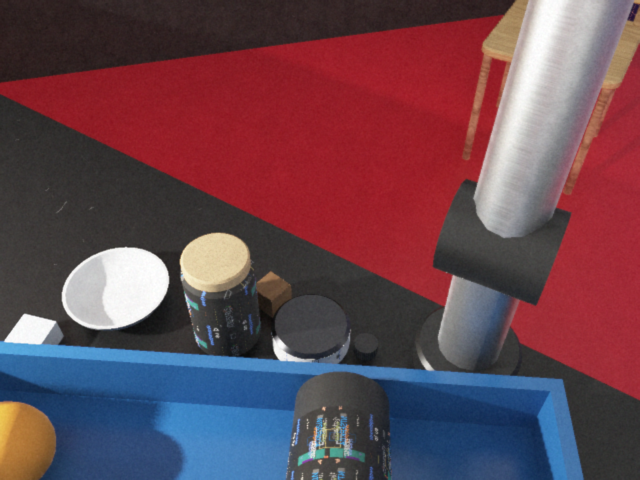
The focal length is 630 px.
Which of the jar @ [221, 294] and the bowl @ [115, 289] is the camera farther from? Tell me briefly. My answer is the bowl.
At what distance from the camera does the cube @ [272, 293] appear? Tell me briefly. About 27.9 inches.
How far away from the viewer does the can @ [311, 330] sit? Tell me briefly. 26.4 inches, roughly.
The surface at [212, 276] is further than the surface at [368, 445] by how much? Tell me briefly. My estimate is 3.3 inches.
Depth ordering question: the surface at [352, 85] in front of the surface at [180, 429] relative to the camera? no
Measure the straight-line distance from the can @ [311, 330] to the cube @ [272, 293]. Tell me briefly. Just about 2.7 inches.
